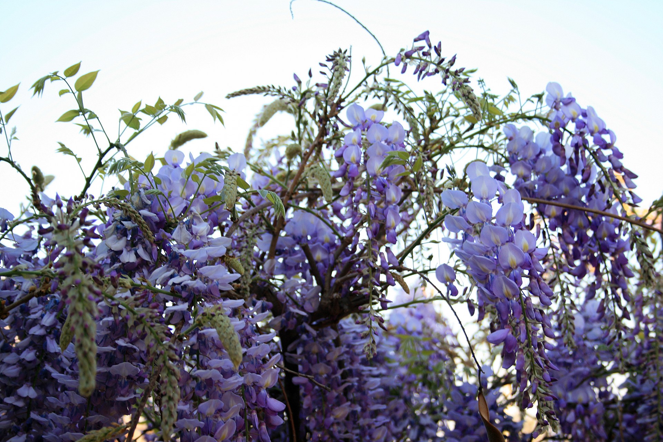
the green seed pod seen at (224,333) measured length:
0.05 m
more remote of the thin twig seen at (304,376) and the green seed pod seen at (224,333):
the thin twig
